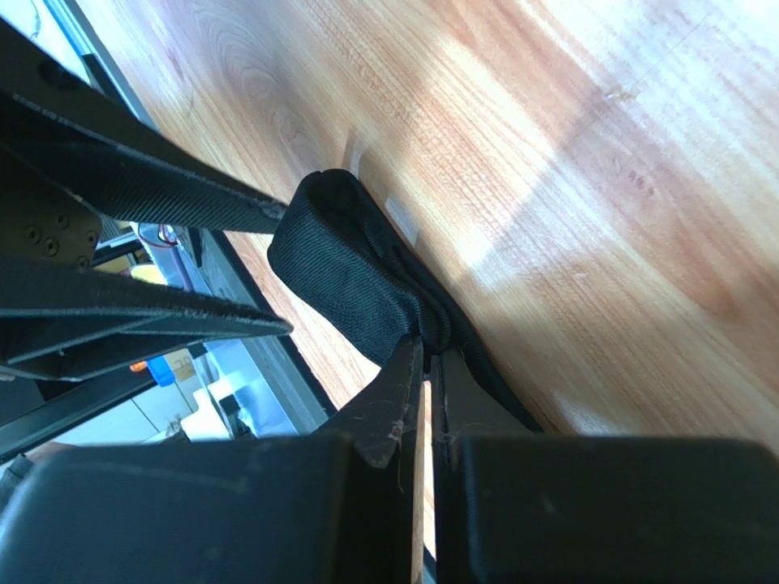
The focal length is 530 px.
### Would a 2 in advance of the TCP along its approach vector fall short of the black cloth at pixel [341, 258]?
No.

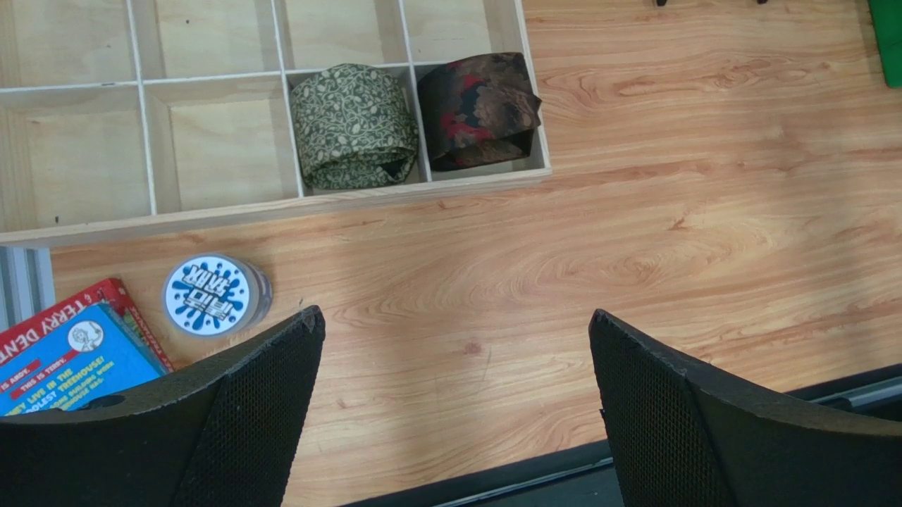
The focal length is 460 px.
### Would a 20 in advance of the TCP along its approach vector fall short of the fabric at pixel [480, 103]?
No.

